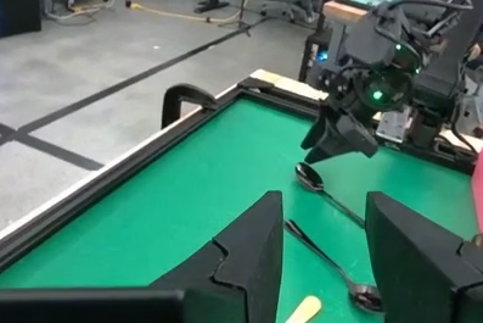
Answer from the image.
left-right and up-down from the tool axis to the dark spoon at <364, 294> = right 3in, then down 9in
forward end effector travel left to the dark spoon at <364, 294> = 9in
